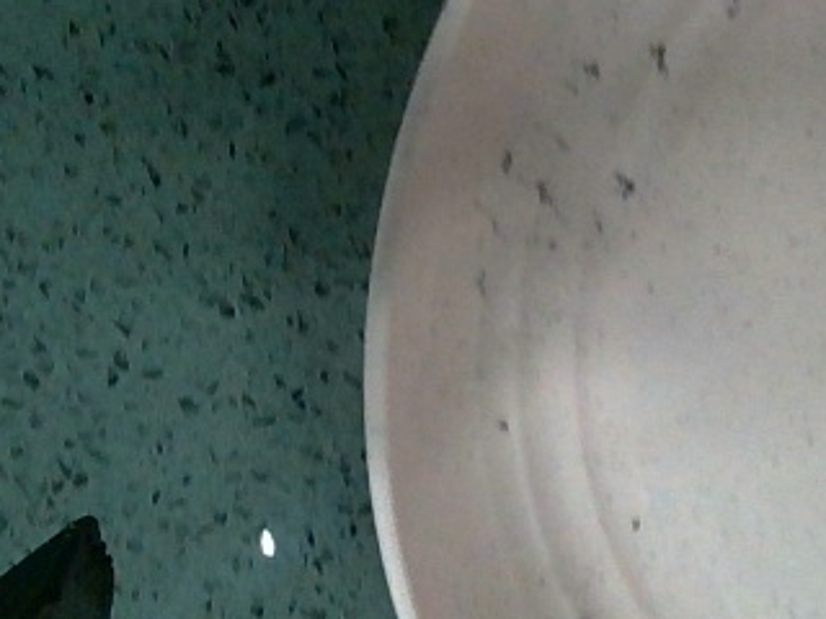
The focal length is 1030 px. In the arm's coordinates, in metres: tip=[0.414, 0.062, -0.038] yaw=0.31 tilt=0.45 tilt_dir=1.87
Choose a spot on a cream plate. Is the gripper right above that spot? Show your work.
Cream plate: at (822, 230)
Going straight down, the gripper lands at: (498, 475)
Error right in the picture ≈ 0.048 m
Error up in the picture ≈ 0.036 m
Picture right, in the arm's axes = (cos(yaw), sin(yaw)) = (cos(0.31), sin(0.31)) = (0.952, 0.305)
Picture up, in the arm's axes = (-sin(yaw), cos(yaw)) = (-0.305, 0.952)
Move = error right × picture right + error up × picture up = 0.048 × (0.952, 0.305) + 0.036 × (-0.305, 0.952) = (0.035, 0.049) m
Target = tip + move = (0.414, 0.062) + (0.035, 0.049) = (0.449, 0.111) m
Distance to move = √(0.035² + 0.049²) = 0.060 m
Lined up (within 0.02 m)? 0.060 ≥ 0.02, so no
